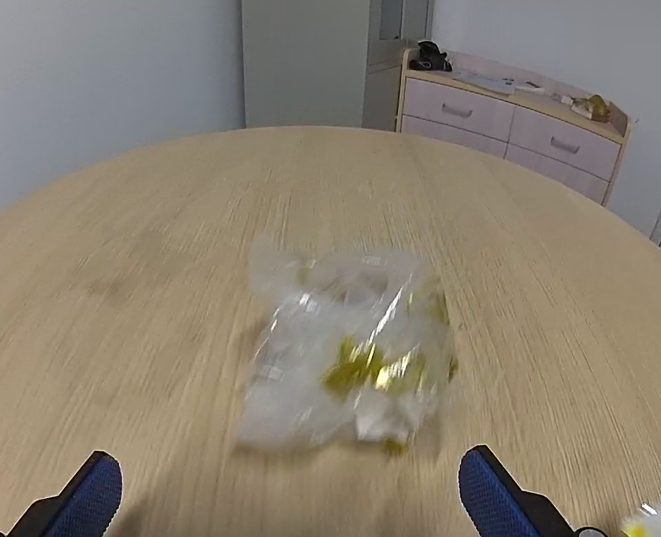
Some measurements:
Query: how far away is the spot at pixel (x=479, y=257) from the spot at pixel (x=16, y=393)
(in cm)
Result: 33.6
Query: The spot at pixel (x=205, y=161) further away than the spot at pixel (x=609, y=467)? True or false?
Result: True
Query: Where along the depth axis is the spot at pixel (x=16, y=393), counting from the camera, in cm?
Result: 18.1
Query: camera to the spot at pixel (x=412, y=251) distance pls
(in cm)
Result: 31.8
